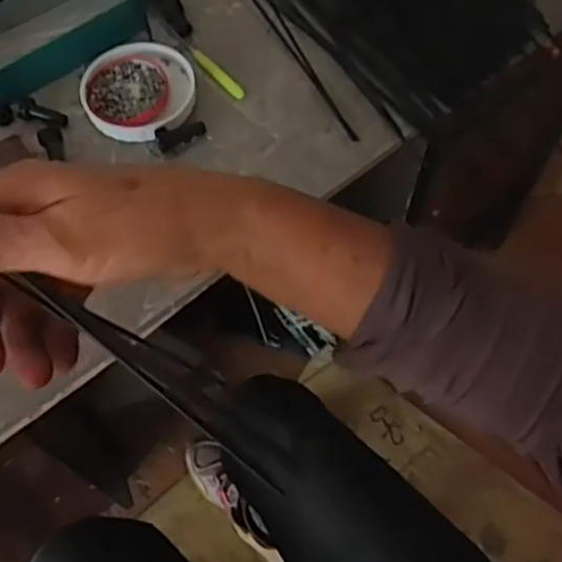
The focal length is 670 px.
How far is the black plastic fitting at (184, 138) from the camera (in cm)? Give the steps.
Edge pixels: (155, 143), (206, 130)
Actual size ≈ 4.1 cm
Apparent size = √((206 - 155)² + (143 - 130)²) = 53 px
Depth = focal length × actual size / apparent size = 670 × 4.1 / 53 = 51.8 cm
